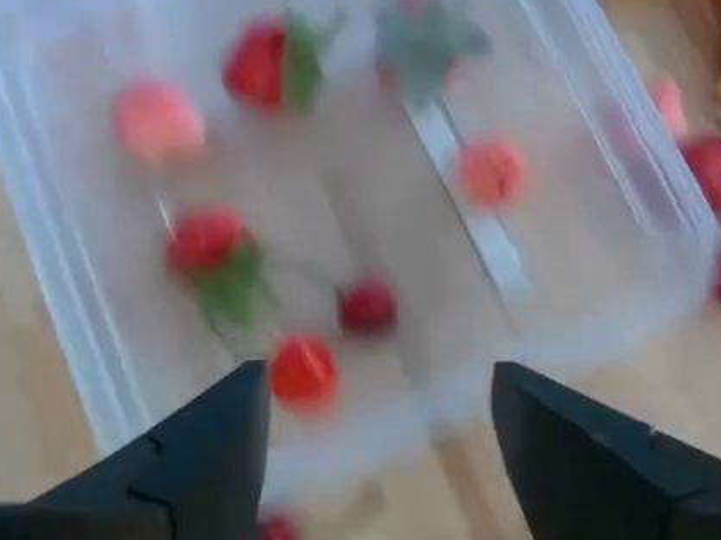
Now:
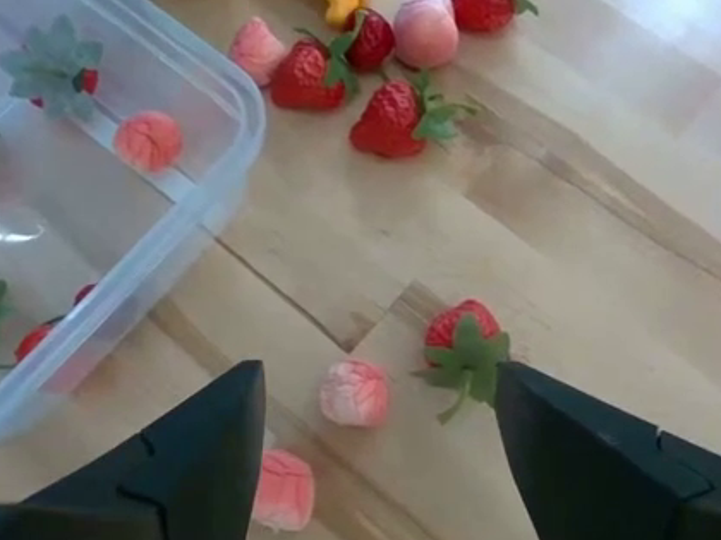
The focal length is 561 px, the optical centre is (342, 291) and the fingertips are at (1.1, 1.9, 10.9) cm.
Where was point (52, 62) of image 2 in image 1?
[436, 42]
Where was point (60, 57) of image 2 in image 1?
[444, 38]
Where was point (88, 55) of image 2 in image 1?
[470, 46]
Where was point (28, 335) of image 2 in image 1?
[286, 339]
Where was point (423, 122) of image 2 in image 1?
out of view
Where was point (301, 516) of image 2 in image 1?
out of view
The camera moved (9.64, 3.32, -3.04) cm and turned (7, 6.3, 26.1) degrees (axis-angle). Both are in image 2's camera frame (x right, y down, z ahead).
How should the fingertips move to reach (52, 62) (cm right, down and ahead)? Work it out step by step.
Same point in image 1: (436, 42)
Lens distortion: small
Without the rotation = (436, 42) rotated by (-7, -6.3, -26.1) degrees = (275, 117)
Shift in x = 275 - 52 = 223 px
Pixels from centre = 275 - 342 = -67 px
Depth = (focal length · move right - pixels from centre · move ahead) / shift = (561 · 9.64 - (-67) · (-3.04)) / 223 = (5408.04 - 203.68) / 223 = 5204.36 / 223 = 23.3 cm
Right of the camera ≈ -12.1 cm
Down from the camera ≈ -9.7 cm
Offset = (right, down, depth) - fingertips = (-12.1, -9.7, 23.3) - (1.1, 1.9, 10.9) = (-13.2, -11.6, 12.4) cm
Between the fingers? no
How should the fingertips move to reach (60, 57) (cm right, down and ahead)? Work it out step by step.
Same point in image 1: (444, 38)
Lens distortion: small
Without the rotation = (444, 38) rotated by (-7, -6.3, -26.1) degrees = (280, 111)
Shift in x = 280 - 60 = 220 px
Pixels from centre = 280 - 342 = -62 px
Depth = (focal length · move right - pixels from centre · move ahead) / shift = (561 · 9.64 - (-62) · (-3.04)) / 220 = (5408.04 - 188.48) / 220 = 5219.56 / 220 = 23.7 cm
Right of the camera = (x - centre x) · depth / focal length = (60 - 342) · 23.7 / 561 = -11.9 cm
Down from the camera = (y - centre y) · depth / focal length = (57 - 291) · 23.7 / 561 = -9.9 cm
Offset = (right, down, depth) - fingertips = (-11.9, -9.9, 23.7) - (1.1, 1.9, 10.9) = (-13.0, -11.8, 12.8) cm
Between the fingers? no
